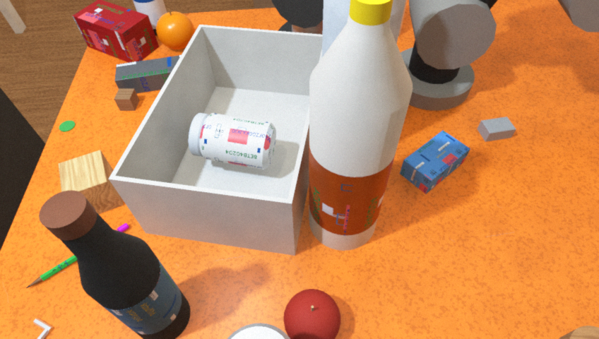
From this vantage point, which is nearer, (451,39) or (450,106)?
(451,39)

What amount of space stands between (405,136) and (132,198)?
403mm

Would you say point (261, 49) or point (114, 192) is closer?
point (114, 192)

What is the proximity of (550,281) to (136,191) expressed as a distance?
19.33 inches

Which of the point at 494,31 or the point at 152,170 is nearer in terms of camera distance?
the point at 152,170

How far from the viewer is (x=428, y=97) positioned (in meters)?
0.616

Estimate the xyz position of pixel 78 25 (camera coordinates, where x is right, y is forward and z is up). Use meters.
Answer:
(-0.418, 0.729, 0.273)

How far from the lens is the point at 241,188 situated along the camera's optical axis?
54.6 cm

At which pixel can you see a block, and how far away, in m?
(126, 99), 0.635 m

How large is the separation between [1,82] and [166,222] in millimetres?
2292

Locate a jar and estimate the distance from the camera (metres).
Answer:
(232, 140), 0.497 metres

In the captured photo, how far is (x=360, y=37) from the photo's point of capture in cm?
28.1

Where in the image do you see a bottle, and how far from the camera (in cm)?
(355, 126), 31.3 cm

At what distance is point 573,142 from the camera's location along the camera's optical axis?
0.592 meters

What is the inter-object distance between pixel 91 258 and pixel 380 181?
0.859 ft

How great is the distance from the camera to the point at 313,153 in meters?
0.380

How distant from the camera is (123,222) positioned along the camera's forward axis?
520 millimetres

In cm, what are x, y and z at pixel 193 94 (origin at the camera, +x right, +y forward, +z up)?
(-16.3, 59.5, 11.5)

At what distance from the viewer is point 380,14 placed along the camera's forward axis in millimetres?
268

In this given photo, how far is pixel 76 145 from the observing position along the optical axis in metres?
0.608
